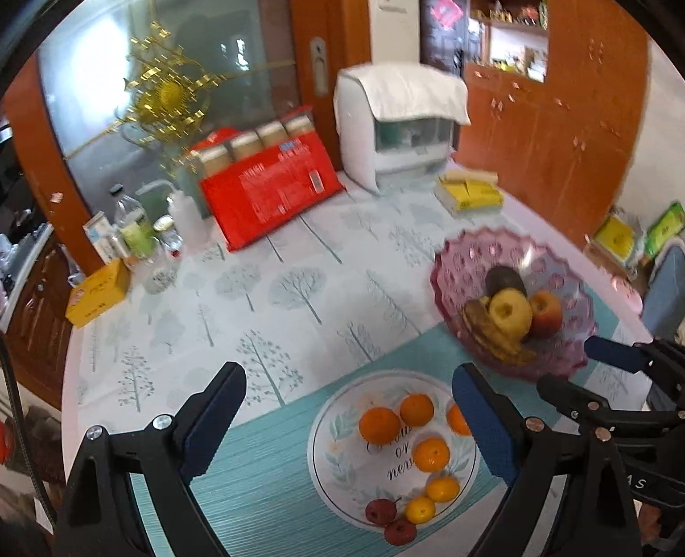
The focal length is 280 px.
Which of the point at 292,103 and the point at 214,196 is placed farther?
the point at 292,103

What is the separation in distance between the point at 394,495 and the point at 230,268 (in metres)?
0.455

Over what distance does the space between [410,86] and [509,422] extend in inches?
23.09

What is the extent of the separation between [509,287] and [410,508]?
0.320 meters

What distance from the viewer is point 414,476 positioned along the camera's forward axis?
239mm

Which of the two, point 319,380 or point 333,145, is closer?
point 319,380

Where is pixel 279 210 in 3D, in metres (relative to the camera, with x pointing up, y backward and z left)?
(0.134, -0.520, 0.124)

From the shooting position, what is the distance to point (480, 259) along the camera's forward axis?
0.411 m

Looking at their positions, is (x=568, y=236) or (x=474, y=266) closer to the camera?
(x=474, y=266)

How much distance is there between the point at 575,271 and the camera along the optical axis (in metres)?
0.421

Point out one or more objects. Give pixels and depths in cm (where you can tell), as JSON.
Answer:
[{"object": "cloth", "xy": [404, 95], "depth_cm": 44.5}, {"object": "red apple", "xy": [544, 314], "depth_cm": 30.1}, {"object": "dark avocado", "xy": [505, 279], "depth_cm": 35.6}, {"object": "yellow box", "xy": [470, 192], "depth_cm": 51.9}, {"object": "pink glass bowl", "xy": [463, 260]}, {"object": "yellow carton", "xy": [98, 292]}]

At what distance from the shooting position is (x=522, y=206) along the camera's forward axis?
57.8 cm

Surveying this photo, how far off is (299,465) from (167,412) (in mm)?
205

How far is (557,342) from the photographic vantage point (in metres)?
0.300

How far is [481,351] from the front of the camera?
0.967ft

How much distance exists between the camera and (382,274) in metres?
0.449

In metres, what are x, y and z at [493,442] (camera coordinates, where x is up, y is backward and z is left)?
(-0.053, -0.068, -0.049)

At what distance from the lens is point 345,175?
700 mm
